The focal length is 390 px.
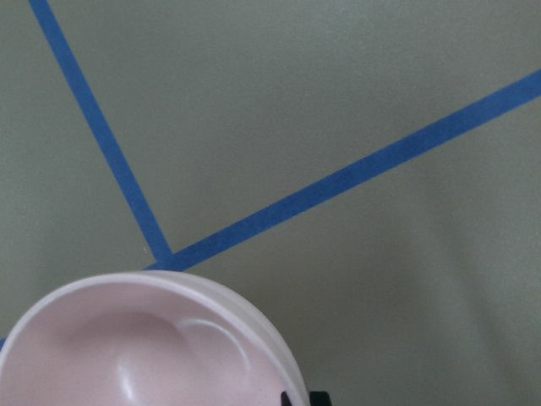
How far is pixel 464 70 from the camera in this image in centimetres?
17.0

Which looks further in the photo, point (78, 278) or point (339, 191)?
point (78, 278)

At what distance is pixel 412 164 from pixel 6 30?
0.226 metres

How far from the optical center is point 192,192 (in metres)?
0.198

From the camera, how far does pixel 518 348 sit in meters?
0.173

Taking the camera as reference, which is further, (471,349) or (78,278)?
(78,278)

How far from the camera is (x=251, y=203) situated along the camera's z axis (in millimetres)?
192

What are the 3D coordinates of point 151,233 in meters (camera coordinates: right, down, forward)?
(-0.062, 0.016, 0.204)

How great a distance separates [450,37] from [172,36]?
131 millimetres

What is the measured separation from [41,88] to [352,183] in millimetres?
172

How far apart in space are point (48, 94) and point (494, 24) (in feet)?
0.723

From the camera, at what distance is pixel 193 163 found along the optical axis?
0.645 feet

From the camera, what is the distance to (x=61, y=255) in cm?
21.4

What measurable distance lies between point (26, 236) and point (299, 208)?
0.154m

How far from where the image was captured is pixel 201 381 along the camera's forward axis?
0.593 feet

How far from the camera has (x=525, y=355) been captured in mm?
172

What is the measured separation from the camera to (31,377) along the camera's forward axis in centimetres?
16.3

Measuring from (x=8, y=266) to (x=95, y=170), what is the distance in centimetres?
7.9

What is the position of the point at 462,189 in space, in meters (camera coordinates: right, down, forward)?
(0.085, -0.005, 0.173)

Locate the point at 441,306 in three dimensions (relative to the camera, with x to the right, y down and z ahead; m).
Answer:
(0.078, 0.048, 0.178)
